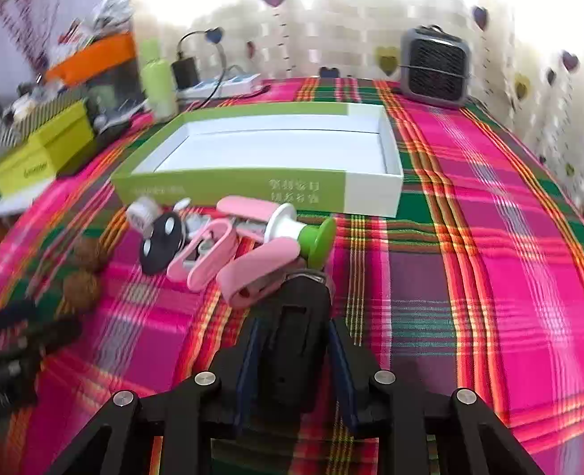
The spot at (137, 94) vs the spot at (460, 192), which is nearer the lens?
the spot at (460, 192)
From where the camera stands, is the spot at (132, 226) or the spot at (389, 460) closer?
the spot at (389, 460)
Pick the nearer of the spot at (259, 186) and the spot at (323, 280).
the spot at (323, 280)
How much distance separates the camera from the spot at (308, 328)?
10.9 cm
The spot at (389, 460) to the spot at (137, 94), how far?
80.7 cm
